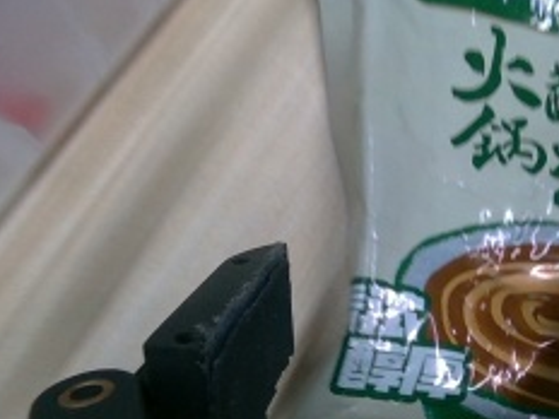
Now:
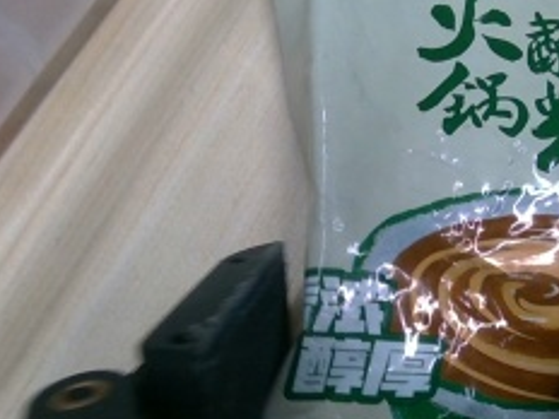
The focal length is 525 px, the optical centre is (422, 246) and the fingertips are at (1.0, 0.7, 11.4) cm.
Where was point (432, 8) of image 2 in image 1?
[465, 52]
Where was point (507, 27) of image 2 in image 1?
[529, 75]
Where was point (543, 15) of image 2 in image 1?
out of view
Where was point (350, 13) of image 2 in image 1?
[395, 53]
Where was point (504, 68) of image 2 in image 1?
[526, 114]
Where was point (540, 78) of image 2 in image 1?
[557, 126]
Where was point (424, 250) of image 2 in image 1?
[455, 269]
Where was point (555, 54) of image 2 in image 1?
out of view
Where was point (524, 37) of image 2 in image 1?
[543, 87]
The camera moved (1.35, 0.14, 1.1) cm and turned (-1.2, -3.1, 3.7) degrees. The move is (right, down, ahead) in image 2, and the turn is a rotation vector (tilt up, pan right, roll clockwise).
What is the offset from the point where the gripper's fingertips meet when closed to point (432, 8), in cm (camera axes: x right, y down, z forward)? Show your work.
Same point in image 1: (465, 52)
Lens distortion: small
Without the rotation = (465, 52) rotated by (1.2, 3.1, -3.7) degrees = (481, 35)
Shift in x = 481 - 432 = 49 px
Pixels from centre = 481 - 422 = 59 px
Depth = (focal length * move right - pixels from centre * move ahead) / shift = (525 * 1.35 - 59 * 1.1) / 49 = (708.75 - 64.9) / 49 = 643.85 / 49 = 13.1 cm
Right of the camera = (x - centre x) * depth / focal length = (432 - 422) * 13.1 / 525 = 0.2 cm
Down from the camera = (y - centre y) * depth / focal length = (8 - 246) * 13.1 / 525 = -5.9 cm
From the fingertips = (right, down, depth) - fingertips = (0.2, -5.9, 13.1) - (1.0, 0.7, 11.4) = (-0.8, -6.6, 1.7) cm
If I closed now, would that point be between the fingertips? no
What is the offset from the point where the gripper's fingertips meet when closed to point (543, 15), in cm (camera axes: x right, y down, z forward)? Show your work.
Same point in image 1: out of view, so can't triangulate
Estimated depth: about 13.0 cm
Right of the camera = (x - centre x) * depth / focal length = (543 - 422) * 13.0 / 525 = 3.0 cm
Down from the camera = (y - centre y) * depth / focal length = (15 - 246) * 13.0 / 525 = -5.7 cm
From the fingertips = (right, down, depth) - fingertips = (3.0, -5.7, 13.0) - (1.0, 0.7, 11.4) = (2.0, -6.4, 1.6) cm
If I closed now, would that point be between the fingertips? no
